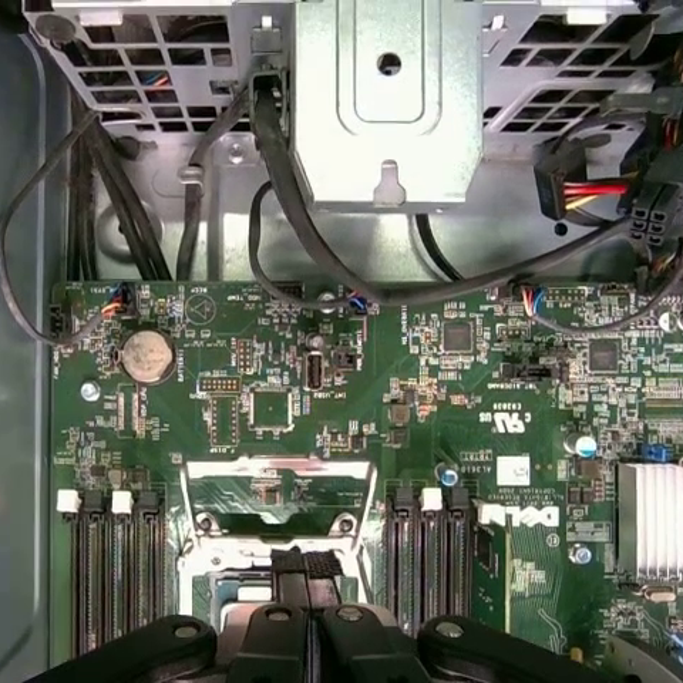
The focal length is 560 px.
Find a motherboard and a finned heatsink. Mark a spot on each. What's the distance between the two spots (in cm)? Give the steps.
Motherboard: pixel (508, 473), depth ≈ 22.2 cm
Finned heatsink: pixel (666, 501), depth ≈ 20.8 cm
Gap across the image ≈ 5.4 cm
Depth gap = 22.2 - 20.8 = 1.4 cm
Total distance = √(gap across the image² + depth gap²) = √(5.4² + 1.4²) = 5.6 cm
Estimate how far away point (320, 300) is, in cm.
22.2
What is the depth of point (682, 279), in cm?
21.6
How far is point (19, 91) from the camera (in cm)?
20.1
